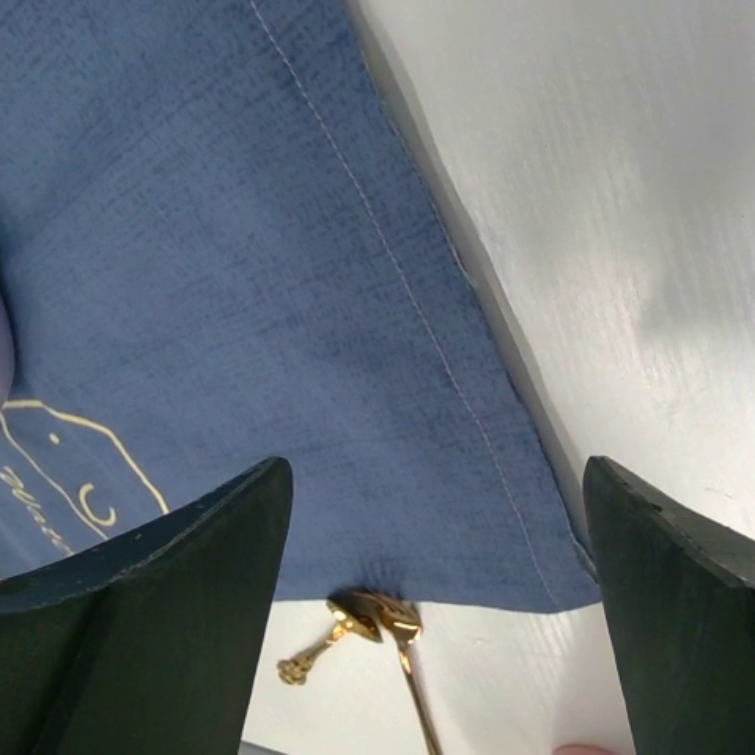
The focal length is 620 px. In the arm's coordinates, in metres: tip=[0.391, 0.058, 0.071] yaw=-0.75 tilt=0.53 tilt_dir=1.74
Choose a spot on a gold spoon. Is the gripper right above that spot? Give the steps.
Gold spoon: at (345, 606)
Where the gripper would land: (509, 367)
Error right in the picture ~ -0.080 m
Error up in the picture ~ -0.163 m
Picture right, in the arm's axes = (cos(yaw), sin(yaw)) = (cos(-0.75), sin(-0.75)) = (0.732, -0.682)
Picture up, in the arm's axes = (-sin(yaw), cos(yaw)) = (0.682, 0.732)
Move = error right * picture right + error up * picture up = -0.080 * (0.732, -0.682) + (-0.163) * (0.682, 0.732) = (-0.170, -0.065) m
Target = tip + move = (0.391, 0.058) + (-0.170, -0.065) = (0.221, -0.007) m
Length of the move = sqrt((-0.170)**2 + (-0.065)**2) = 0.182 m
Lined up (within 0.02 m)? 0.182 >= 0.02, so no
